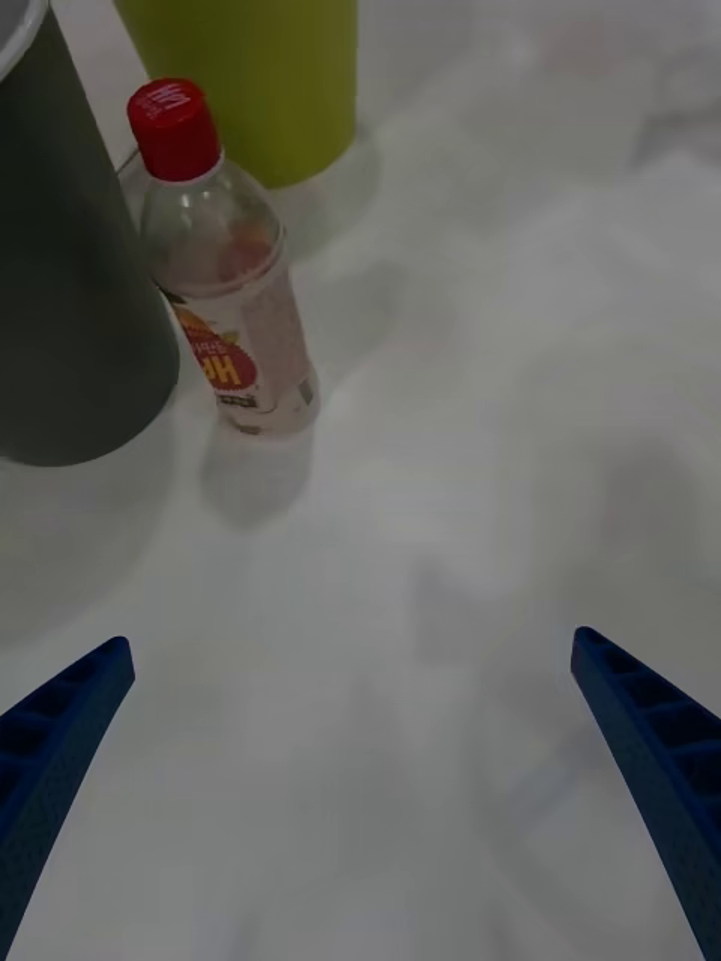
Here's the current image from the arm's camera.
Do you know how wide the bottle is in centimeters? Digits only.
6.3
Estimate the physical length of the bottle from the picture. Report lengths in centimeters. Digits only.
20.2
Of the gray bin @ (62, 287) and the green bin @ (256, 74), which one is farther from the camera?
green bin
